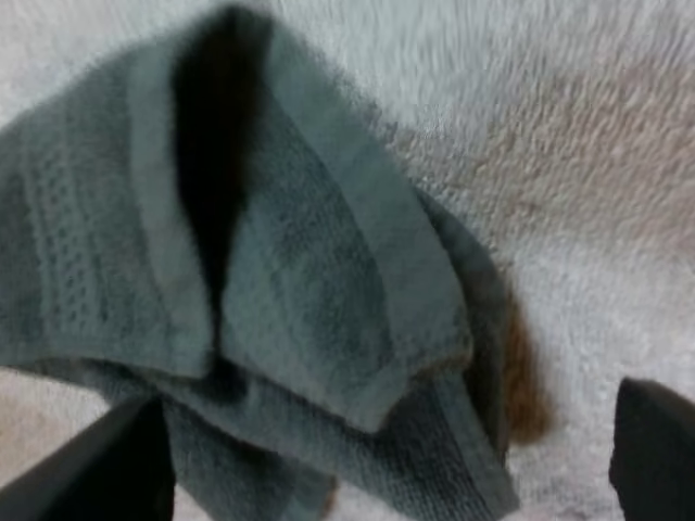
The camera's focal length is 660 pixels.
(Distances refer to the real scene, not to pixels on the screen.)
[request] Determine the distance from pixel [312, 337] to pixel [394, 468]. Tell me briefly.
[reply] About 0.043 m apart.
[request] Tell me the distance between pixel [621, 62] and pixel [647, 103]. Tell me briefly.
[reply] ~0.013 m
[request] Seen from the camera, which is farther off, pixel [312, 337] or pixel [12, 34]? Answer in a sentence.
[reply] That would be pixel [12, 34].
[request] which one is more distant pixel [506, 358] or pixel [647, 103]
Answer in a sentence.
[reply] My answer is pixel [506, 358].
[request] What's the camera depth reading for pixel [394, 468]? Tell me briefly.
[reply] Estimated at 0.182 m.
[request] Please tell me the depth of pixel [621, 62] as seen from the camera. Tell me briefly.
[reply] Looks like 0.181 m.
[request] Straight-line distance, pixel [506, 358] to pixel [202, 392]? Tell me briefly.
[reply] About 0.098 m, straight-line.
